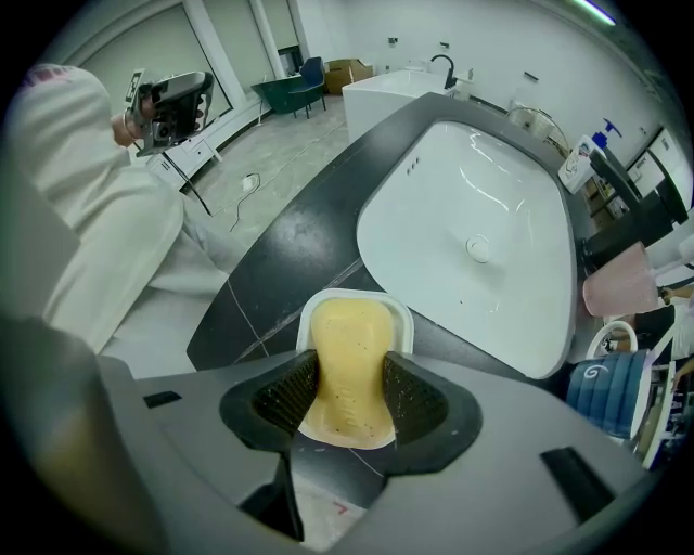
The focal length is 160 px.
The spot at pixel 211,175 and the white sink at pixel 478,239 differ in depth, and the closer of them is the white sink at pixel 478,239.
The scene depth at the spot at pixel 316,146 is 1.66 meters.
The photo places the dark desk at pixel 277,270 at a depth of 0.15 meters.
Relative to the camera, the spot at pixel 281,296 sits at a depth of 0.14 meters.
The spot at pixel 446,235 lies at roughly 0.15 meters from the camera.
